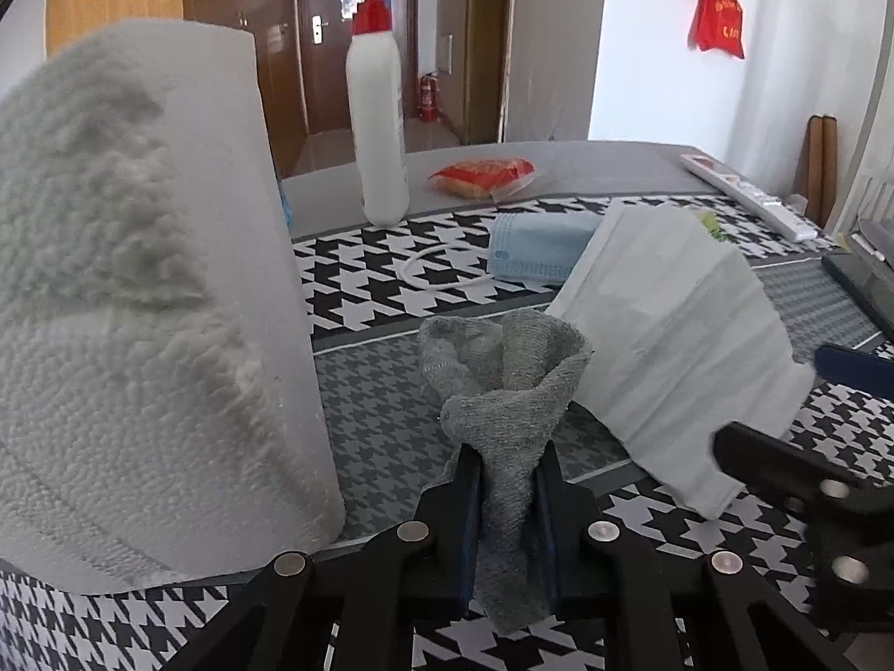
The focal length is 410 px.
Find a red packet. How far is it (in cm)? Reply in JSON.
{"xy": [484, 178], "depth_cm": 30.9}
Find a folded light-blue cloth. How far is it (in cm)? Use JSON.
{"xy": [536, 250], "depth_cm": 22.6}
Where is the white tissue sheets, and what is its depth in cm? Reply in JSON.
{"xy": [674, 346], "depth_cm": 16.7}
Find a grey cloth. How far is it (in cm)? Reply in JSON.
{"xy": [503, 405], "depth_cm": 10.7}
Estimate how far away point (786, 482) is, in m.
0.090
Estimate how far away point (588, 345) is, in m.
0.123
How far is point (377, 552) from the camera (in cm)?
7.1
